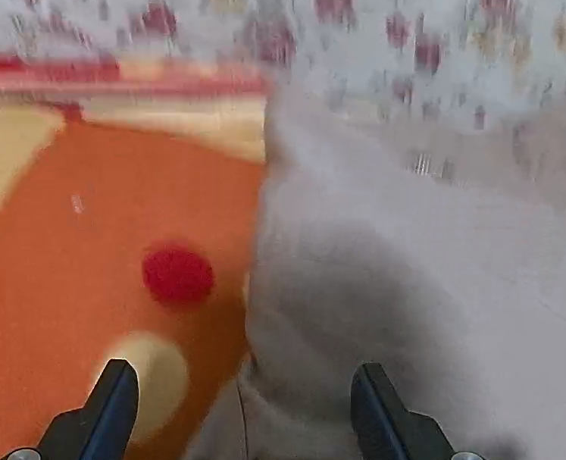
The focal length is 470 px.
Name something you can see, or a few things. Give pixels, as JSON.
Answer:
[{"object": "beige jacket", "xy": [514, 296]}]

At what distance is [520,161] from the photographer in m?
0.27

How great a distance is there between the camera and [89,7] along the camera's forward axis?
271 millimetres

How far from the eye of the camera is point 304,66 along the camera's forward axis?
0.931 ft

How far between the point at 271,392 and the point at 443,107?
0.23m

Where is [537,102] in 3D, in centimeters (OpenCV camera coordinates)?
(17.6, -8.9, 28.1)

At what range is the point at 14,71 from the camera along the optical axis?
0.27 metres

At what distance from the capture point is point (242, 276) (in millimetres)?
183

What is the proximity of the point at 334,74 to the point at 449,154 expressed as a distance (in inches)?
3.48

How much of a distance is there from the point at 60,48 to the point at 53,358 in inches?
9.23

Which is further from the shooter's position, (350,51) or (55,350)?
(350,51)

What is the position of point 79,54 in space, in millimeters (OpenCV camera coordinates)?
(-135, -122, 283)

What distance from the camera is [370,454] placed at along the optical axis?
0.10 metres

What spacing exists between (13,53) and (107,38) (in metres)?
0.08

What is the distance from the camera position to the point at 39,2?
0.879 ft

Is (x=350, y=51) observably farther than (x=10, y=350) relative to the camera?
Yes

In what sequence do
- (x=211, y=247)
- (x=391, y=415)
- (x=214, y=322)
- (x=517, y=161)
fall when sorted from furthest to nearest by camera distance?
1. (x=517, y=161)
2. (x=211, y=247)
3. (x=214, y=322)
4. (x=391, y=415)

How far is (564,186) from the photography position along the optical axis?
259 millimetres
